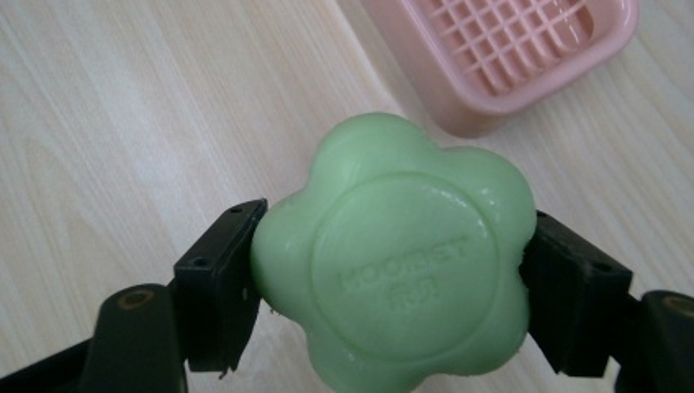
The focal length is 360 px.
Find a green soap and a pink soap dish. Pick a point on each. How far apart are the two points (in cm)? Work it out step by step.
Green soap: pixel (387, 249), depth ≈ 6.2 cm
Pink soap dish: pixel (490, 53), depth ≈ 15.7 cm
Difference in the image plane ≈ 9.2 cm
Depth difference = 15.7 − 6.2 = 9.5 cm
Total distance = √(difference in the image plane² + depth difference²) = √(9.2² + 9.5²) = 13.2 cm
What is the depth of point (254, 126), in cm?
17.1
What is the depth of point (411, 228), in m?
0.062
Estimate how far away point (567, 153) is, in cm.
17.1
